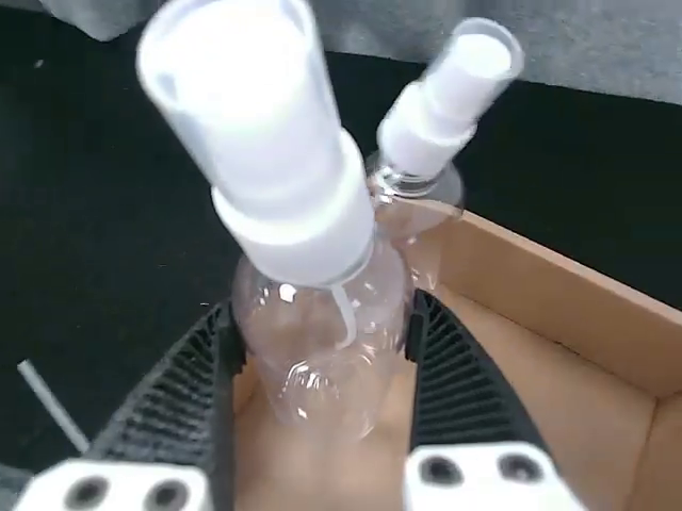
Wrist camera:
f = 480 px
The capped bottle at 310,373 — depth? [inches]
Roughly 4.9 in
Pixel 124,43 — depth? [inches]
Roughly 13.9 in
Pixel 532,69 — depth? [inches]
Roughly 12.8 in
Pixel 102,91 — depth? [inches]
Roughly 13.3 in
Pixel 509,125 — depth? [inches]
Roughly 11.5 in
